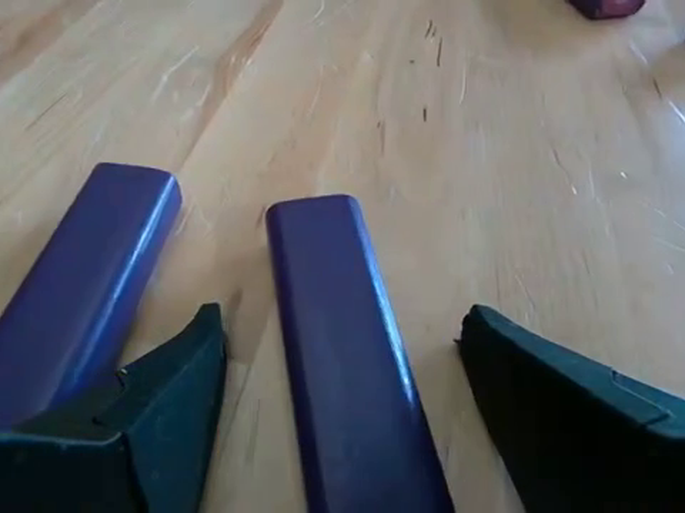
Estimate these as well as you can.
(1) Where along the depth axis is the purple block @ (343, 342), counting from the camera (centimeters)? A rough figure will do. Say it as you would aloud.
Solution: Nine centimetres
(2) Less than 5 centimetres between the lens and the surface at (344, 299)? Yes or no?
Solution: No
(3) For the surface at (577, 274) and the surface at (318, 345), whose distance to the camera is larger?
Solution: The surface at (577, 274)
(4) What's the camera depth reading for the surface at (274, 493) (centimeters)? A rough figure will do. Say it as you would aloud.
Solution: Nine centimetres
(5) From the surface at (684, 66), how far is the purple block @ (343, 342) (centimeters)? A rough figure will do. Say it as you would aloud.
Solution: Eighteen centimetres
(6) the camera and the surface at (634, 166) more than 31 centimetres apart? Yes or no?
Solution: No
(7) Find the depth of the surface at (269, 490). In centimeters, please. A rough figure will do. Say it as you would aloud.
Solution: Nine centimetres
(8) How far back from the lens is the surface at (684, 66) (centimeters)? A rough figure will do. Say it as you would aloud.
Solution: Nineteen centimetres
